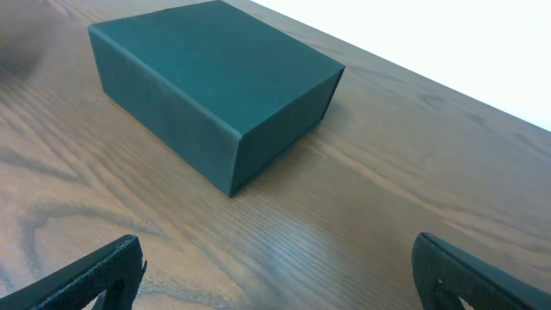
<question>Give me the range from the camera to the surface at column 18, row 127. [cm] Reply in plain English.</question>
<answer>I'd say 26.8 centimeters.</answer>
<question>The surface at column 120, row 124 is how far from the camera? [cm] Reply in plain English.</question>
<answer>Around 29.8 centimeters.</answer>
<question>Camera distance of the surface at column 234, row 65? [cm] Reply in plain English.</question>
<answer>Estimated at 26.7 centimeters.</answer>
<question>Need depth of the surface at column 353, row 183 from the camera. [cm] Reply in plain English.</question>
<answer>31.0 centimeters or so.</answer>
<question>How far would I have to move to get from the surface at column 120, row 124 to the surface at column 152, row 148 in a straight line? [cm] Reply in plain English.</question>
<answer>Roughly 5.0 centimeters.</answer>
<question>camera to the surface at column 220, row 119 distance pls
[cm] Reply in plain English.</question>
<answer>Estimated at 21.3 centimeters.</answer>
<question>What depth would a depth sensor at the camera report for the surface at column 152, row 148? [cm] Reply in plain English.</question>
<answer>Its depth is about 28.5 centimeters.</answer>
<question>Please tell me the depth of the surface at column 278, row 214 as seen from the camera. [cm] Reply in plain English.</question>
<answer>Roughly 26.3 centimeters.</answer>
